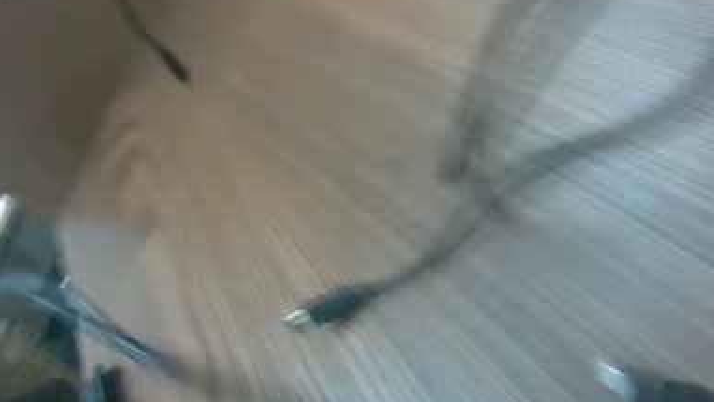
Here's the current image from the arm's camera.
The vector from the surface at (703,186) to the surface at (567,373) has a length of 8.0 cm.
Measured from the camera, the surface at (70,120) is 80.7 cm away.
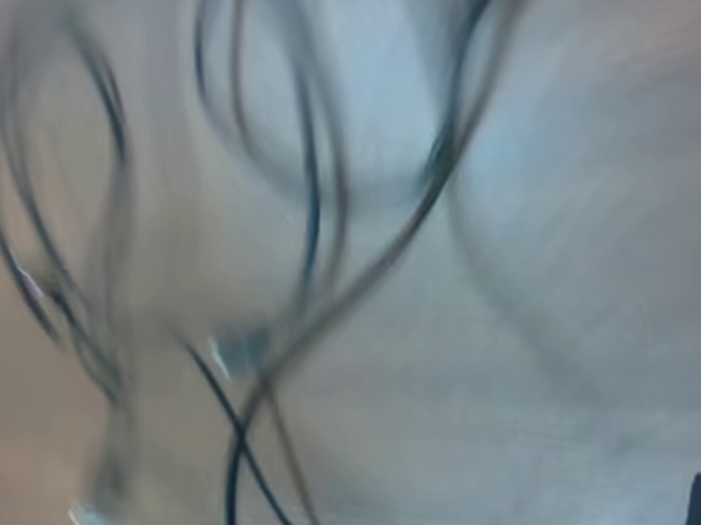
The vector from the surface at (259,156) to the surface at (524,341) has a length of 11.7 cm.
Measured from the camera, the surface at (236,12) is 25.6 cm away.
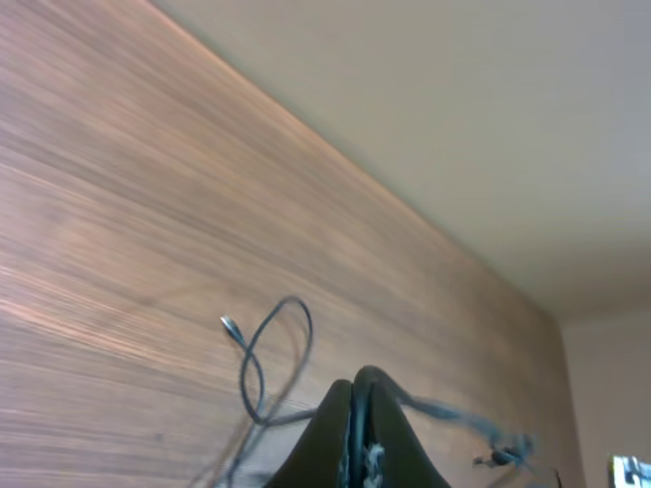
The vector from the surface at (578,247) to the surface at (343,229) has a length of 49.6 cm.
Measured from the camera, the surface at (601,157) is 61.3 cm away.
